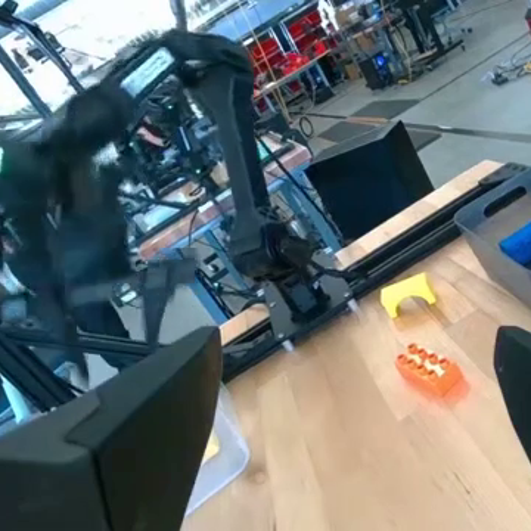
<question>Is the right half of the image free of the orange eight-stud block at [431, 370]?
[A] yes
[B] no</question>
<answer>[B] no</answer>
<question>If the screen darkens row by row starting at the top, which of the orange eight-stud block at [431, 370] or the yellow arch block at [407, 288] goes dark first?
[A] the orange eight-stud block
[B] the yellow arch block</question>
<answer>[B] the yellow arch block</answer>
<question>If each object's y is its pixel distance from the top edge of the image, which is nearer zero, the orange eight-stud block at [431, 370] or the yellow arch block at [407, 288]?
[A] the yellow arch block
[B] the orange eight-stud block</question>
<answer>[A] the yellow arch block</answer>
